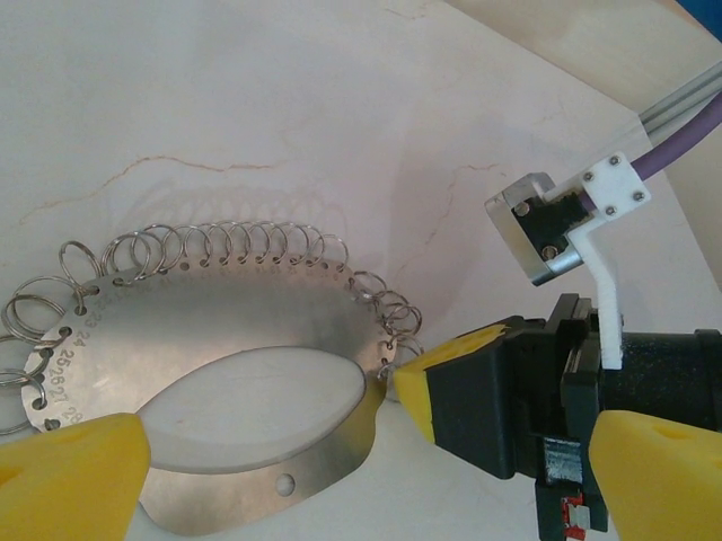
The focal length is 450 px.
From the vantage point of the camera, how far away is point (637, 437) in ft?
0.255

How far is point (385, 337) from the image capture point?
25.6cm

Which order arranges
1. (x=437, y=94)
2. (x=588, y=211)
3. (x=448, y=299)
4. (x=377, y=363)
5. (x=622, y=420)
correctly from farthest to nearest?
(x=437, y=94)
(x=448, y=299)
(x=377, y=363)
(x=588, y=211)
(x=622, y=420)

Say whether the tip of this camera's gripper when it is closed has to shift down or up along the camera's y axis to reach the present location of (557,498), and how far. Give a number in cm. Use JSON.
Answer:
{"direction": "down", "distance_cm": 4.6}

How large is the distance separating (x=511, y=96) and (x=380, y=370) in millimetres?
369

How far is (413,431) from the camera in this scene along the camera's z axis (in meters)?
0.241

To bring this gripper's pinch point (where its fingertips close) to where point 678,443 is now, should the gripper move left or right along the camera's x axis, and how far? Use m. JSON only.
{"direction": "right", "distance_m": 0.051}

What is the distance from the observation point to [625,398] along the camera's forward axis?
0.158m

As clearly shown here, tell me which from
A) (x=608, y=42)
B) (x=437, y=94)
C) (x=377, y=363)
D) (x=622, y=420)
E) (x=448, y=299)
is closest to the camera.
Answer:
(x=622, y=420)

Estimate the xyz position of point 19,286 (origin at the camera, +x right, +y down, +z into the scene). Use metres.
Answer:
(-0.133, 0.007, 0.171)

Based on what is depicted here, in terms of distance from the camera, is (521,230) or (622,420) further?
(521,230)

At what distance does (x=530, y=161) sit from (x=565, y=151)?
86 millimetres

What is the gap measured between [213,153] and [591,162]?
45.6cm

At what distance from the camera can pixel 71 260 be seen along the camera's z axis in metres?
0.185

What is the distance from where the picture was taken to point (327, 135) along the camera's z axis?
0.298 metres

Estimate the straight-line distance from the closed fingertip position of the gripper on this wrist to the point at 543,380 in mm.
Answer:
108

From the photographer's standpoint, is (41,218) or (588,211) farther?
(41,218)

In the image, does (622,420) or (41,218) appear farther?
(41,218)

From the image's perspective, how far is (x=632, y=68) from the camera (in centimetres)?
63.6

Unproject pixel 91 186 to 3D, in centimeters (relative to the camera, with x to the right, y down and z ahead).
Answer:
(-12.4, -3.8, 20.1)

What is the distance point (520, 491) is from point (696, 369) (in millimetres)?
150

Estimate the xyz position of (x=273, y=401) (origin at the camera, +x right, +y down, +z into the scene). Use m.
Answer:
(-0.041, 0.062, 0.207)

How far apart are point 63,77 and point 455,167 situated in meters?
0.268

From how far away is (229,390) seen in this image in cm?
19.8

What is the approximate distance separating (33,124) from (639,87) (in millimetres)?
778

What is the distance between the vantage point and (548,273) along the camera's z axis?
0.546 feet

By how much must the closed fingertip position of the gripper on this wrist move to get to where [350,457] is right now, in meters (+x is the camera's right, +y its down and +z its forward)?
(-0.007, 0.056, 0.121)
